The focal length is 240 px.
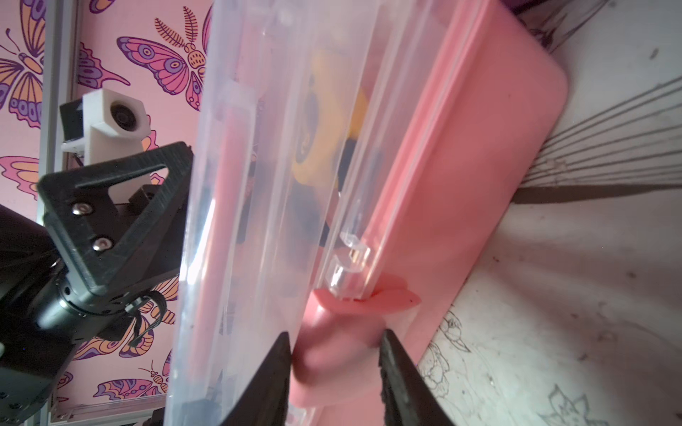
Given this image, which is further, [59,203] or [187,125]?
[187,125]

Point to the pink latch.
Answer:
(336, 354)

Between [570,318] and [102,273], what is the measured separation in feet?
0.675

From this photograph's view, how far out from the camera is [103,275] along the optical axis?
11.9 cm

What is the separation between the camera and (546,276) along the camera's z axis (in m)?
0.096

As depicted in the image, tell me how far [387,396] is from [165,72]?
615 millimetres

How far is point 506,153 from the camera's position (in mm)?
95

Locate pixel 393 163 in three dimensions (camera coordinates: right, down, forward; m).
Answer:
(0.019, -0.014, 0.079)

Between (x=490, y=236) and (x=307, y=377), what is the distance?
0.101m

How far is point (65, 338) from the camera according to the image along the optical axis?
0.177 metres

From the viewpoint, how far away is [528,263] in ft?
0.336

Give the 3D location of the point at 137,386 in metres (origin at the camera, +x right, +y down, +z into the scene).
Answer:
(-0.501, 0.421, 0.606)

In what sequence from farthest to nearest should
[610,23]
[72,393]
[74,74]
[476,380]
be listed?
[72,393]
[74,74]
[476,380]
[610,23]

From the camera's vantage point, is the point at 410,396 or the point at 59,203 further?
the point at 59,203

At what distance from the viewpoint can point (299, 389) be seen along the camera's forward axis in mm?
85

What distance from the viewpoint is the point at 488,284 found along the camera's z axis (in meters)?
0.116

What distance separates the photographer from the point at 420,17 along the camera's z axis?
0.065 metres
